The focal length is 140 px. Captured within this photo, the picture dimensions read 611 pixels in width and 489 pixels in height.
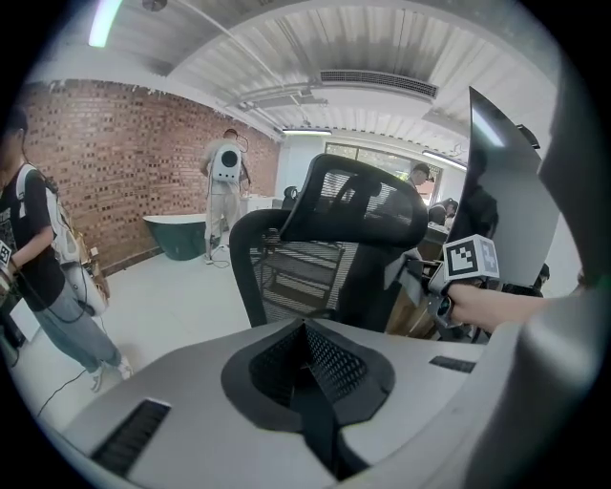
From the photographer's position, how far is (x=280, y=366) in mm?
70

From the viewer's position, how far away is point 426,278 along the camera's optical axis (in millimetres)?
255

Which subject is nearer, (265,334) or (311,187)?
(265,334)

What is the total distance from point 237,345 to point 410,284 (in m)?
0.366

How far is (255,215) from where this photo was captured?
0.252 m

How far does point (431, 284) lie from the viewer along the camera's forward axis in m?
0.224

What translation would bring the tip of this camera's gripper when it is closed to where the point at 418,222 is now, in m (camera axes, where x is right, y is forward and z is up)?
(0.257, 0.180, 0.100)

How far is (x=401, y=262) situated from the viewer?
0.331 m

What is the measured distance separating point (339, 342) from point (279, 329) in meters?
0.040

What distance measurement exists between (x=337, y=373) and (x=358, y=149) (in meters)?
4.014

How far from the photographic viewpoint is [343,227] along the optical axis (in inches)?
10.71

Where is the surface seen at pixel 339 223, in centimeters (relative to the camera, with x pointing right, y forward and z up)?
(6.2, 26.7, 3.5)

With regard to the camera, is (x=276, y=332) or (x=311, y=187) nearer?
(x=276, y=332)

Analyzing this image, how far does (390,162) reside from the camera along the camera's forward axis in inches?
118.90

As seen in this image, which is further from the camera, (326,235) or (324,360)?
(326,235)

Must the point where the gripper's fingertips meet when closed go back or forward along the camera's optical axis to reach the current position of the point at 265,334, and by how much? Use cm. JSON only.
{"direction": "back", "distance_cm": 3.3}

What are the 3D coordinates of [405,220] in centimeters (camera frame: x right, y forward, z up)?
(22.7, 29.2, 4.9)

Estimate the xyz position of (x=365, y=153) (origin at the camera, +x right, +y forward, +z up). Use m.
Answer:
(1.444, 3.086, 2.179)

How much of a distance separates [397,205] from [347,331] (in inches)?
11.72

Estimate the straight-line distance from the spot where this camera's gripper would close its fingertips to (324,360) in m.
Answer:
0.042

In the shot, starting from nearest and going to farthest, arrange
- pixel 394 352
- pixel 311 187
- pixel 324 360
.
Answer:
pixel 394 352 → pixel 324 360 → pixel 311 187

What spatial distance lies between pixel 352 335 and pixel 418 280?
0.971 feet

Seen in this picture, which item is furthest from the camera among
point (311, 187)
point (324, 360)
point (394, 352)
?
point (311, 187)

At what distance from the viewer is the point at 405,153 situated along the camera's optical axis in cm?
267.0

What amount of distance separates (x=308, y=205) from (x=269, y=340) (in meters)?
0.208

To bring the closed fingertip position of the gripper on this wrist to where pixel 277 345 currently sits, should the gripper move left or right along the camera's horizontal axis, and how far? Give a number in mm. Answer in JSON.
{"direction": "left", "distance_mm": 24}

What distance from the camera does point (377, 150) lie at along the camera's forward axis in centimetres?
294.3
